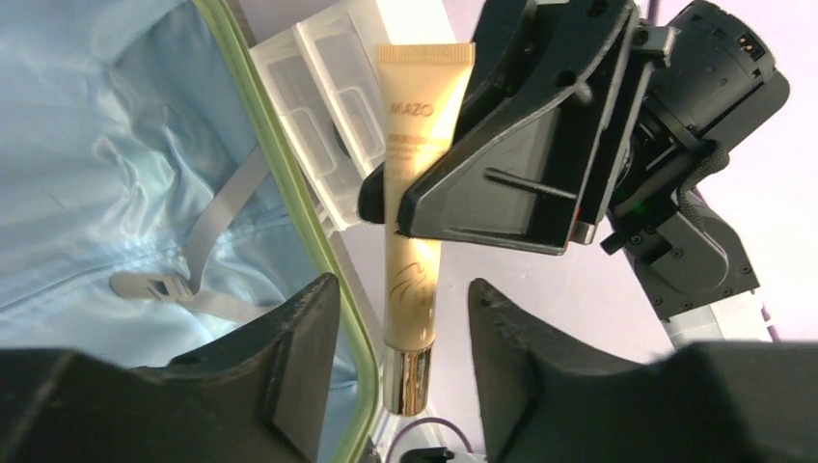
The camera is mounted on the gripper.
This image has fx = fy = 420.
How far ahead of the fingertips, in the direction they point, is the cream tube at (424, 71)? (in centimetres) 3.0 cm
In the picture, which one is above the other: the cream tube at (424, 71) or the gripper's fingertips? the cream tube at (424, 71)
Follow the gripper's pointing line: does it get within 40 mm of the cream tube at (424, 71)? no
